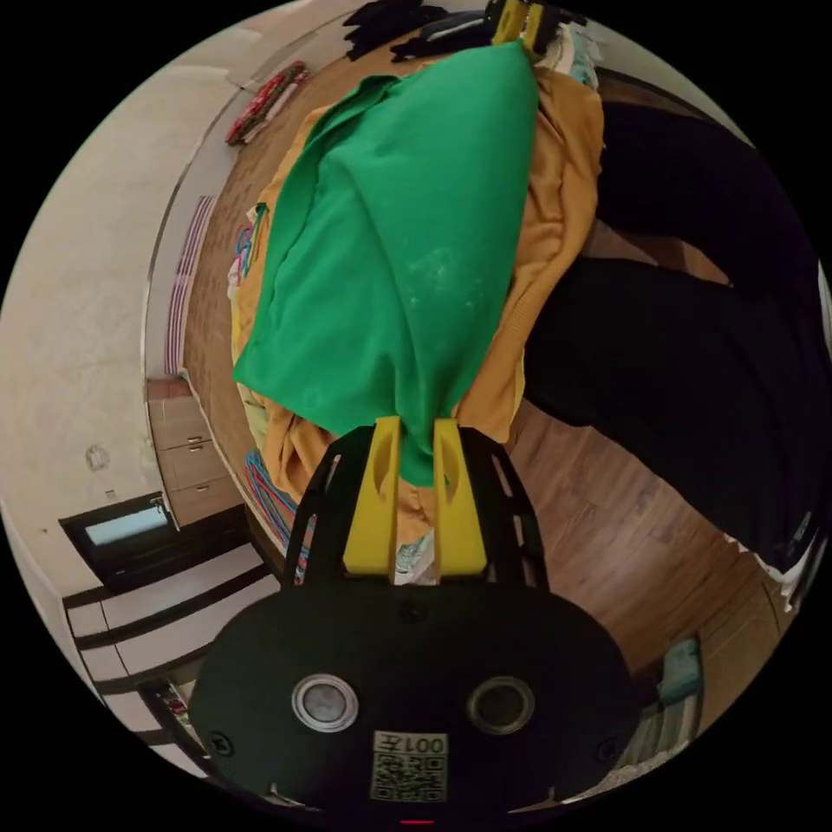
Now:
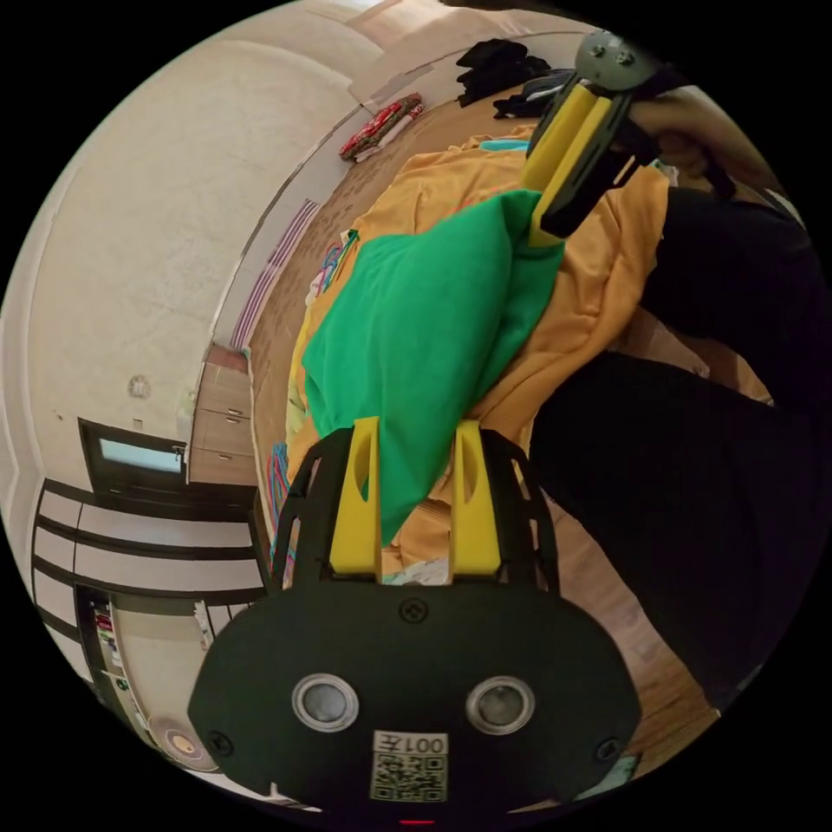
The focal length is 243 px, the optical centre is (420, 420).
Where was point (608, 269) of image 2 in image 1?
[559, 176]
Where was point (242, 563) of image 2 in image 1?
[259, 583]
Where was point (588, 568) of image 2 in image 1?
[586, 471]
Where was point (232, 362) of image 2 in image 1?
[173, 390]
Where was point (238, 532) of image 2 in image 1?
[245, 555]
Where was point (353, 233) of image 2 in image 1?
[261, 206]
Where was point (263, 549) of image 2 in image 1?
[276, 562]
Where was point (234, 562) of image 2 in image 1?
[252, 584]
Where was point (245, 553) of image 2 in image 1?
[260, 572]
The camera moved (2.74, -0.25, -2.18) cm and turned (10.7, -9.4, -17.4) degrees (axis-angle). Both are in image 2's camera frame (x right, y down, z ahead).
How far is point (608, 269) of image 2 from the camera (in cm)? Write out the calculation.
In image 1: (559, 176)
Lens distortion: too large to triangulate
Estimated depth ≈ 14.3 cm
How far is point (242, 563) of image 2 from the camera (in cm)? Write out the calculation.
In image 1: (259, 583)
Lens distortion: too large to triangulate
Estimated depth ≈ 199.0 cm
